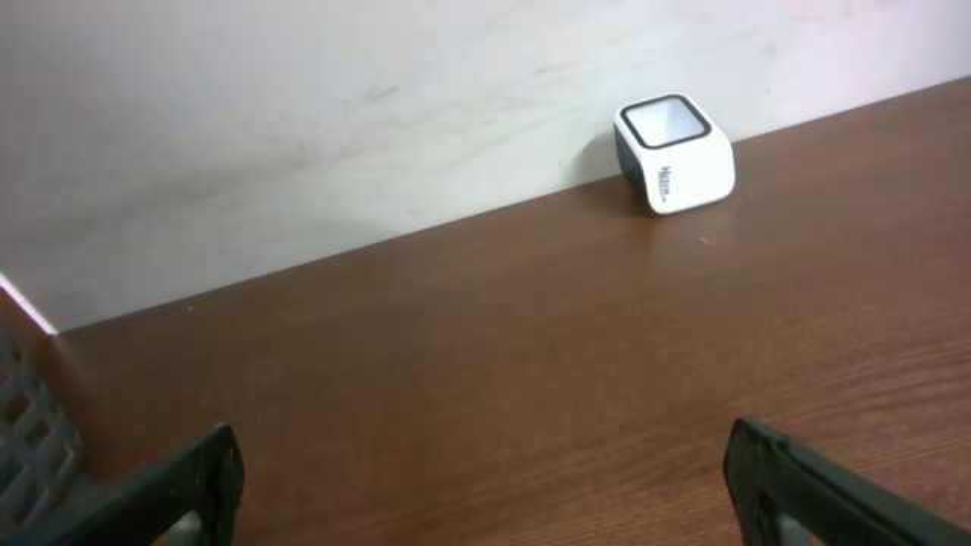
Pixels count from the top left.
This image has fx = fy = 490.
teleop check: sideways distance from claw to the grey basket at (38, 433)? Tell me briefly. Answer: Close to 29.1 cm left.
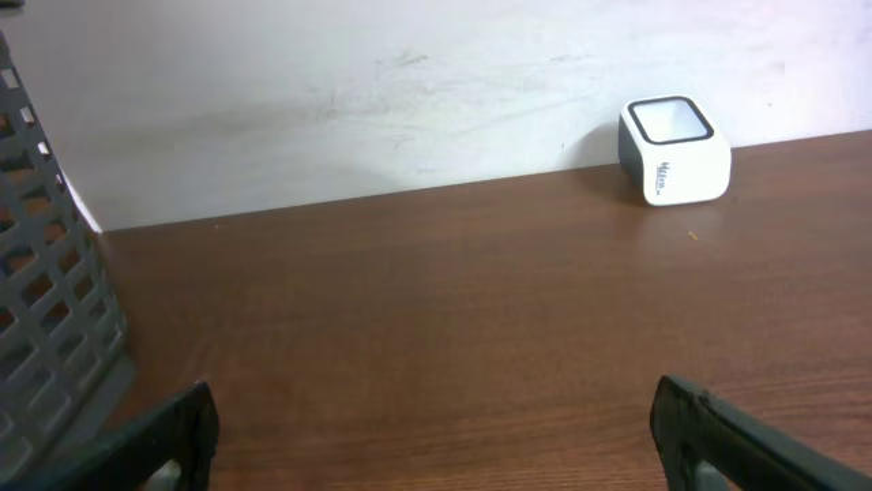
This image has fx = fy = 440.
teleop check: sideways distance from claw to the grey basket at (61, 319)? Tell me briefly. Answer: Close to 25.3 cm left.
